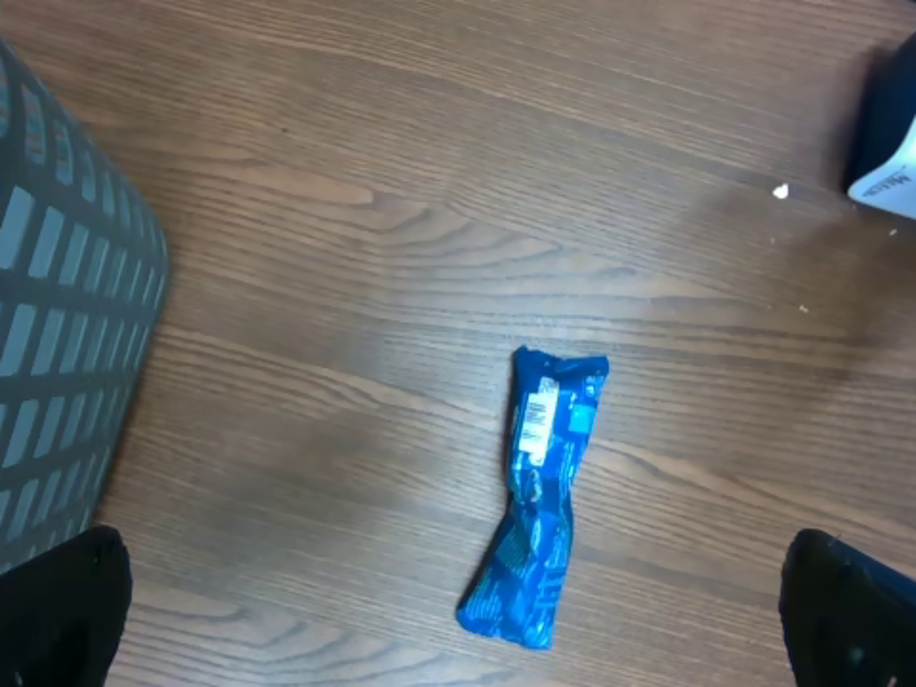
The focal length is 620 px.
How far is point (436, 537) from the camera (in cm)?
40.9
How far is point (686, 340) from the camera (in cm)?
42.9
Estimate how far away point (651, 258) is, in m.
0.430
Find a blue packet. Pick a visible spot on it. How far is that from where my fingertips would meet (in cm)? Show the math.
Where the fingertips would meet: at (441, 565), depth ≈ 9.5 cm
Blue packet: at (510, 602), depth ≈ 38.2 cm
Ahead = object depth - fingertip depth = 38.2 - 9.5 = 28.7 cm
Right of the fingertips ≈ 4.0 cm
Down from the fingertips ≈ 12.5 cm
Distance = sqrt(ahead^2 + right^2 + down^2) = sqrt(28.7^2 + 4.0^2 + 12.5^2) = 31.6 cm
